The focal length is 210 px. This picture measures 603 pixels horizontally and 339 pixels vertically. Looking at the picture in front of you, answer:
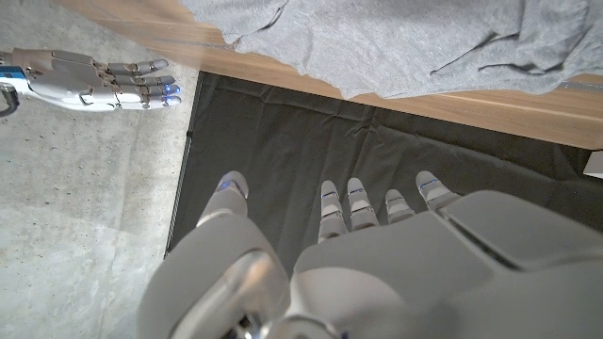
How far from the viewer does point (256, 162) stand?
809 millimetres

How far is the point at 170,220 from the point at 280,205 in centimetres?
79.6

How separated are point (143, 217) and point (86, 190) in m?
0.271

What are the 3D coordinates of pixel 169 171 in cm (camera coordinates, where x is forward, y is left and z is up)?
(107.4, 68.6, 3.7)

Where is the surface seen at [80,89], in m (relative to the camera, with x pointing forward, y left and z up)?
(0.295, 0.313, 0.117)

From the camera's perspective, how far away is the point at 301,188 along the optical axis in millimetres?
714

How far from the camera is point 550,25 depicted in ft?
0.505

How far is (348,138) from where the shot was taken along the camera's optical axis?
643 mm

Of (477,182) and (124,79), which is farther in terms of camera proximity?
(477,182)

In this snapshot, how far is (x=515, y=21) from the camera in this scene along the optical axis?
161 millimetres

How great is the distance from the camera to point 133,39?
29.63 inches

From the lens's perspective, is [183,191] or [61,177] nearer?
[61,177]

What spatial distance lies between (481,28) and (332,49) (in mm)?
188

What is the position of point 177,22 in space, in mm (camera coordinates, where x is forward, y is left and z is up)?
(458, 274, 318)

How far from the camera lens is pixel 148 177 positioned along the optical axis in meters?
1.003

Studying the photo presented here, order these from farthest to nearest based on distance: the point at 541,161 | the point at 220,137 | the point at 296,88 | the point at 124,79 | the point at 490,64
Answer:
1. the point at 220,137
2. the point at 296,88
3. the point at 541,161
4. the point at 124,79
5. the point at 490,64

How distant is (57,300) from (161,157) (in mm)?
652

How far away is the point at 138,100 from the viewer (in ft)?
1.162

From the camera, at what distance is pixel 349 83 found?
44.2 cm

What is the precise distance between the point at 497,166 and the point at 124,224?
4.611ft

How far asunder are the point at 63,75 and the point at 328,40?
1.211 ft

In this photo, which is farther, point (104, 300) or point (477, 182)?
point (104, 300)

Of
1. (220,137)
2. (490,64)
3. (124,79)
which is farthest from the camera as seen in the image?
(220,137)
